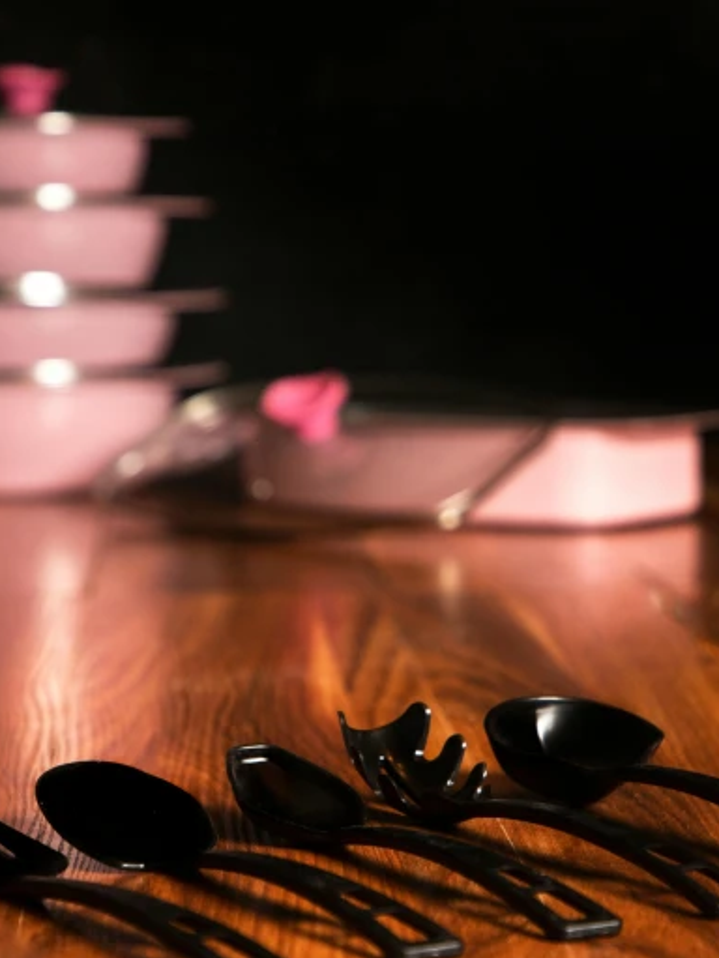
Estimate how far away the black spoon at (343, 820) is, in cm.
71.2
